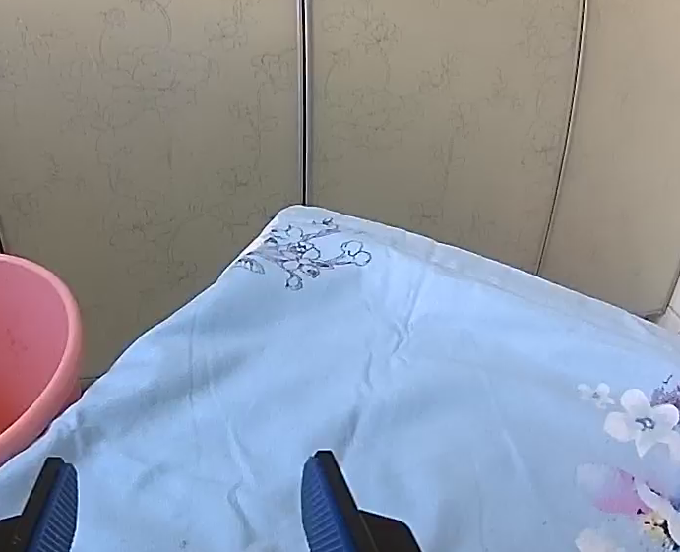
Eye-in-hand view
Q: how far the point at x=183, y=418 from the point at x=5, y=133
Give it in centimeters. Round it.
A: It's about 52 cm.
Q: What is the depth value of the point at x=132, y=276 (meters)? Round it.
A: About 0.77 m.
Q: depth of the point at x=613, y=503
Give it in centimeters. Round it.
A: It's 25 cm away.
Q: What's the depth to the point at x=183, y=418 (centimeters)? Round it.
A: 27 cm or so.
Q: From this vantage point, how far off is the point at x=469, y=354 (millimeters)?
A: Somewhere near 321 mm.
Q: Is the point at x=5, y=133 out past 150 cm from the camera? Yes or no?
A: no
